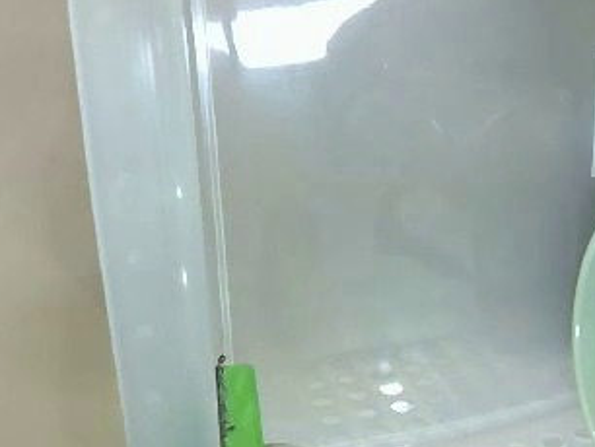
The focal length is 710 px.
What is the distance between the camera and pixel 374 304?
0.655 ft

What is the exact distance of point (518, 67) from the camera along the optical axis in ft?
0.601

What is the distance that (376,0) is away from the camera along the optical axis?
17.0 cm

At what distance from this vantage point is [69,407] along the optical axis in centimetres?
20.1

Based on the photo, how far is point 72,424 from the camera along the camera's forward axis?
0.204 metres

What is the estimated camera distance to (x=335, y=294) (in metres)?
0.196

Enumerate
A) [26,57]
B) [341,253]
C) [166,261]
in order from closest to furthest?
[166,261], [26,57], [341,253]

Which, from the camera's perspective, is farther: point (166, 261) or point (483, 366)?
point (483, 366)

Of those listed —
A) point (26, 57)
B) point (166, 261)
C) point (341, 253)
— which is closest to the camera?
point (166, 261)

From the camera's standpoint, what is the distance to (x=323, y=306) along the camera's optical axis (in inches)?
7.75

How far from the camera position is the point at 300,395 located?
0.209m

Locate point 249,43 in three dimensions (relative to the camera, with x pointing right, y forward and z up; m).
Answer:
(-0.011, 0.169, 0.044)

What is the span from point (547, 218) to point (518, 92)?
0.131 feet

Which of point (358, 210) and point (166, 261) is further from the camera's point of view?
point (358, 210)

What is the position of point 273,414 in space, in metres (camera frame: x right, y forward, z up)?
(-0.006, 0.209, -0.058)

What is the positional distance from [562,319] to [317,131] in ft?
0.345

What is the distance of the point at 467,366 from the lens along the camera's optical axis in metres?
0.215

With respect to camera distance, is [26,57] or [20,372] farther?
[20,372]

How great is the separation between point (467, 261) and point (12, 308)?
131 mm

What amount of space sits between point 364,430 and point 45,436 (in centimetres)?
10.0

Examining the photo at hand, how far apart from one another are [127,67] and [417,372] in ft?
0.503

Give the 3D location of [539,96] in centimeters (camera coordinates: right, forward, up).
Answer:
(6.8, 18.8, 3.4)

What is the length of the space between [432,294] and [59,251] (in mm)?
106
